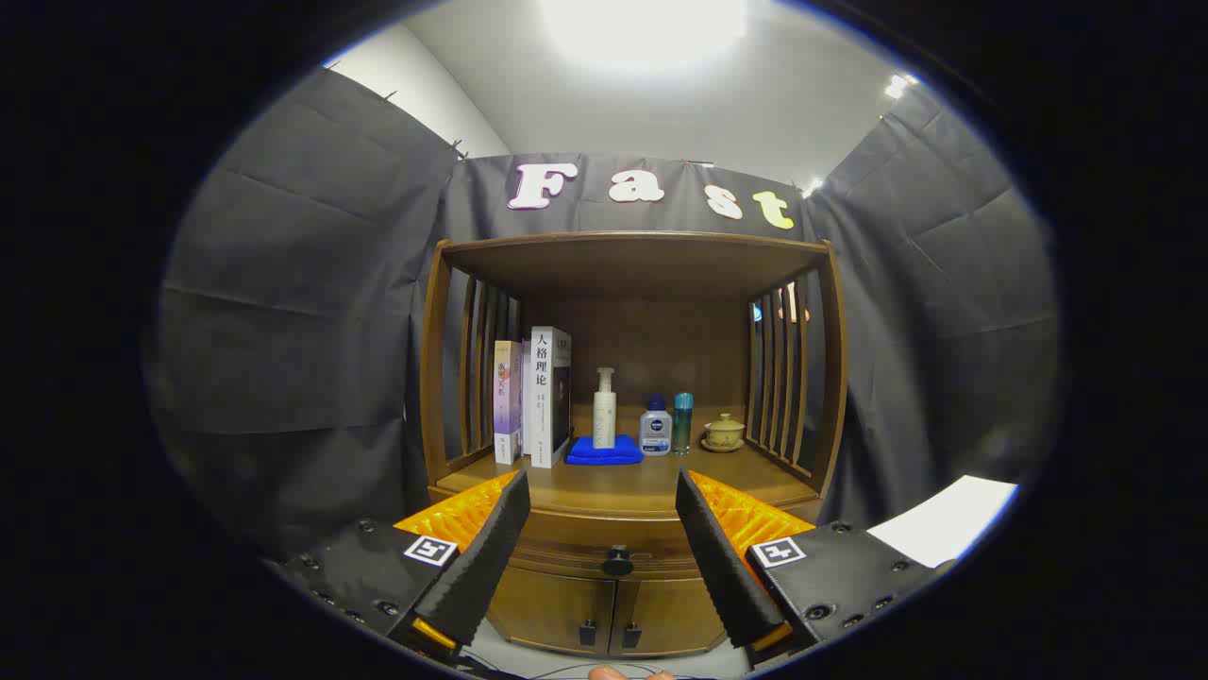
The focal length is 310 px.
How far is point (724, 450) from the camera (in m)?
0.60
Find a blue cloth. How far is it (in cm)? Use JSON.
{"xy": [585, 454], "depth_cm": 55.6}
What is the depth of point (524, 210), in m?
1.03
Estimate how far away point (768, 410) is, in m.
0.59
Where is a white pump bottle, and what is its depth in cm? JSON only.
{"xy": [606, 398], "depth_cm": 61.9}
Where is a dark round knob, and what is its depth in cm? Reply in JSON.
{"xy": [618, 565], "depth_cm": 31.7}
